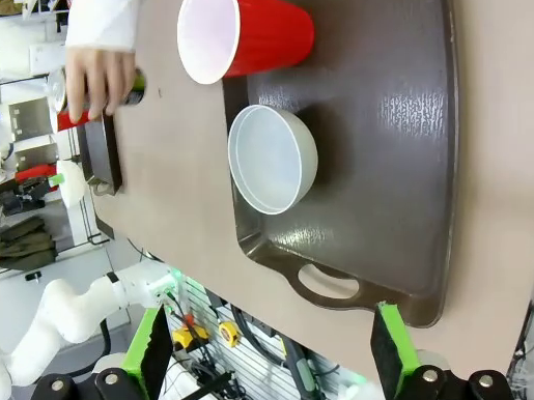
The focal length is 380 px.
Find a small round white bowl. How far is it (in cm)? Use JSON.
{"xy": [273, 152], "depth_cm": 42.2}
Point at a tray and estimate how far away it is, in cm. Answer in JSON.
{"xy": [374, 93], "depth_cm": 32.0}
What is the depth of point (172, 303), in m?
1.107
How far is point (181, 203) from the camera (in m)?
0.657
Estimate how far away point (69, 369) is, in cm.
390.7
